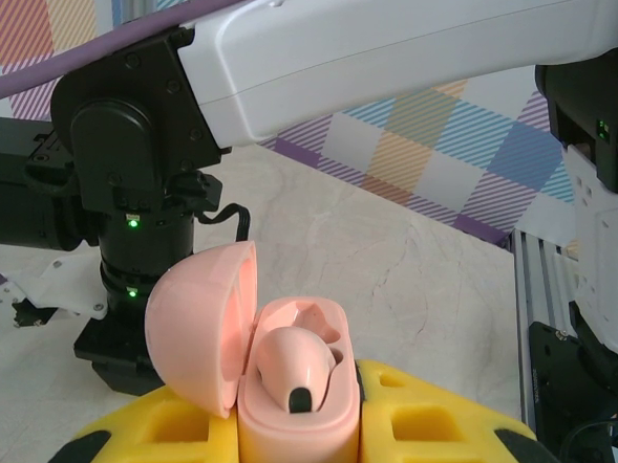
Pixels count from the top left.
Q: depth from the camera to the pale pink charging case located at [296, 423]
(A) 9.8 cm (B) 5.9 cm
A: B
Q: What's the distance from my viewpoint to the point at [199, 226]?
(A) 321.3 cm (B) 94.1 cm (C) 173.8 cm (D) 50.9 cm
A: D
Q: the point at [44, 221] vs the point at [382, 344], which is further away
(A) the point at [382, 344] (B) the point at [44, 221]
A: A
